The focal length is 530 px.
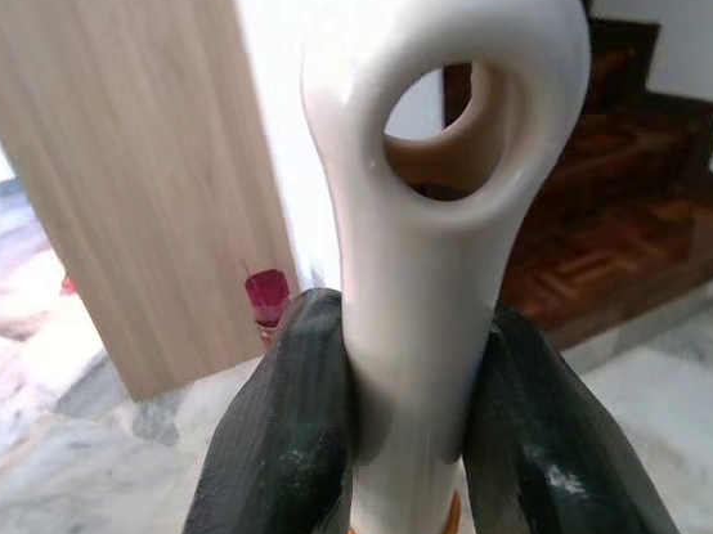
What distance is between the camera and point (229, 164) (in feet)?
3.487

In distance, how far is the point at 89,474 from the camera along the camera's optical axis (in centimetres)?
108.3

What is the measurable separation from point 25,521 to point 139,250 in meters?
0.560

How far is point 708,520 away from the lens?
0.814 m

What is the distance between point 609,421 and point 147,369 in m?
1.278

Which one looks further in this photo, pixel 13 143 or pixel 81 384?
pixel 81 384

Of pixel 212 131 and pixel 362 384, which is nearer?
pixel 362 384

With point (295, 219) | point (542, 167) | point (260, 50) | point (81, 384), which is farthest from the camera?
point (81, 384)

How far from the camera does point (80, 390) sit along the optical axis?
1.318 m

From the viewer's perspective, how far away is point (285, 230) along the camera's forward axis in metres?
1.188

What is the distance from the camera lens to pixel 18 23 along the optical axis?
2.798ft

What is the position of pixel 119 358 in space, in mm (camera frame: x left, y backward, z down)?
(530, -1175, 205)

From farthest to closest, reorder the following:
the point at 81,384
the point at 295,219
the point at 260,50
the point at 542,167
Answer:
the point at 81,384 → the point at 295,219 → the point at 260,50 → the point at 542,167

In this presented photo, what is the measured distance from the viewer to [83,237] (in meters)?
1.019

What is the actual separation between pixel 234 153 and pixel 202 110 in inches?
4.11

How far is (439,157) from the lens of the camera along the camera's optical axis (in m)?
0.069

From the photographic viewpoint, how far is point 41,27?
2.829 ft

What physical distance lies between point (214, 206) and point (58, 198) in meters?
0.281

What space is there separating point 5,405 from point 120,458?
0.424 meters

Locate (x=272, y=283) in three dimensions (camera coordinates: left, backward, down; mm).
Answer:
(164, -1033, 33)

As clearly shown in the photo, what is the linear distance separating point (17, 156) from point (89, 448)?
0.631 meters

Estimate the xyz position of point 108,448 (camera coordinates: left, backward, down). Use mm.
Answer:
(538, -1136, 394)

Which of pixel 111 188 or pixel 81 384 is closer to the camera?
pixel 111 188
